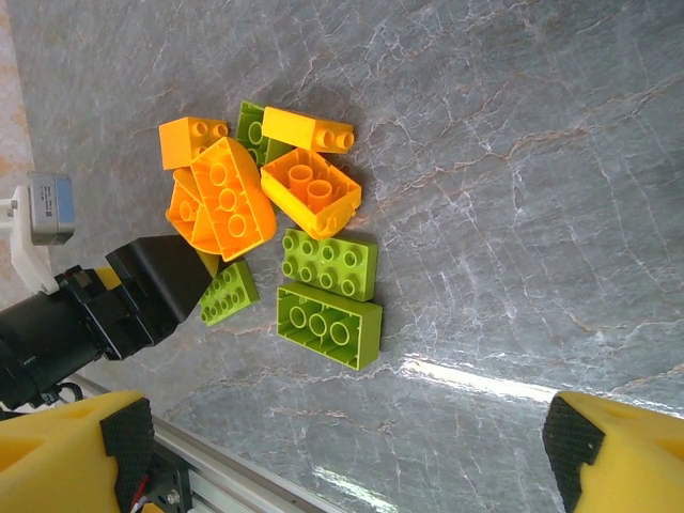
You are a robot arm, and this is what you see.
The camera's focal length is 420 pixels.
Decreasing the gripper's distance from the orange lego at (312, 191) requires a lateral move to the left.
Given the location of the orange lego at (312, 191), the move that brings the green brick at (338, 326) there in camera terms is 1.3 cm left, 7.3 cm up and 0.9 cm back.
